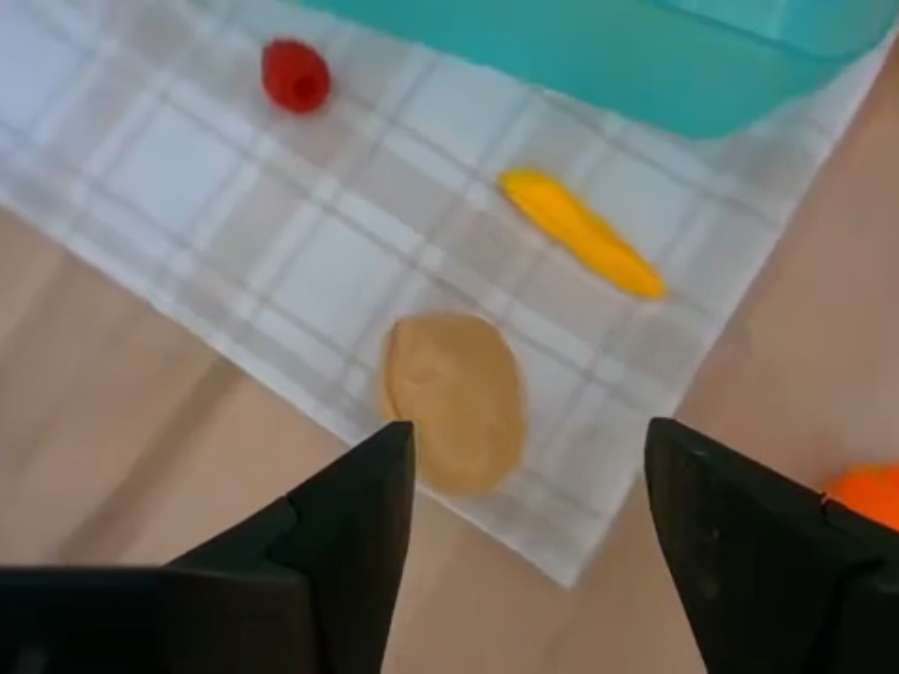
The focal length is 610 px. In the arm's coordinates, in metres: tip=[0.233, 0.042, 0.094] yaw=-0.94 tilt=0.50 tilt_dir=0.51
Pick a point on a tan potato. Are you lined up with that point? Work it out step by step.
Tan potato: at (454, 397)
Where the gripper would land: (482, 443)
Error right in the image ≈ -0.008 m
Error up in the image ≈ 0.013 m
Image right, in the arm's axes = (cos(yaw), sin(yaw)) = (cos(-0.94), sin(-0.94)) = (0.590, -0.808)
Image up, in the arm's axes = (-sin(yaw), cos(yaw)) = (0.808, 0.590)
Move = error right · image right + error up · image up = -0.008 · (0.590, -0.808) + 0.013 · (0.808, 0.590) = (0.006, 0.014) m
Goal = tip + move = (0.233, 0.042) + (0.006, 0.014) = (0.239, 0.056) m
Length of the move = √(0.006² + 0.014²) = 0.015 m
Lined up (within 0.02 m)? 0.015 < 0.02, so yes
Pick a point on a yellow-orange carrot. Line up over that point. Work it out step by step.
Yellow-orange carrot: at (579, 233)
Where the gripper would land: (482, 443)
Error right in the image ≈ 0.035 m
Error up in the image ≈ 0.070 m
Image right, in the arm's axes = (cos(yaw), sin(yaw)) = (cos(-0.94), sin(-0.94)) = (0.590, -0.808)
Image up, in the arm's axes = (-sin(yaw), cos(yaw)) = (0.808, 0.590)
Move = error right · image right + error up · image up = 0.035 · (0.590, -0.808) + 0.070 · (0.808, 0.590) = (0.077, 0.013) m
Goal = tip + move = (0.233, 0.042) + (0.077, 0.013) = (0.310, 0.055) m
Length of the move = √(0.077² + 0.013²) = 0.078 m
Lined up already (within 0.02 m)? 0.078 ≥ 0.02, so no
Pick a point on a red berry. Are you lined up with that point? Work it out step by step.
Red berry: at (293, 75)
Where the gripper would land: (482, 443)
Error right in the image ≈ -0.061 m
Error up in the image ≈ 0.123 m
Image right, in the arm's axes = (cos(yaw), sin(yaw)) = (cos(-0.94), sin(-0.94)) = (0.590, -0.808)
Image up, in the arm's axes = (-sin(yaw), cos(yaw)) = (0.808, 0.590)
Move = error right · image right + error up · image up = -0.061 · (0.590, -0.808) + 0.123 · (0.808, 0.590) = (0.063, 0.122) m
Goal = tip + move = (0.233, 0.042) + (0.063, 0.122) = (0.296, 0.164) m
Length of the move = √(0.063² + 0.122²) = 0.137 m
Lined up (within 0.02 m)? 0.137 ≥ 0.02, so no
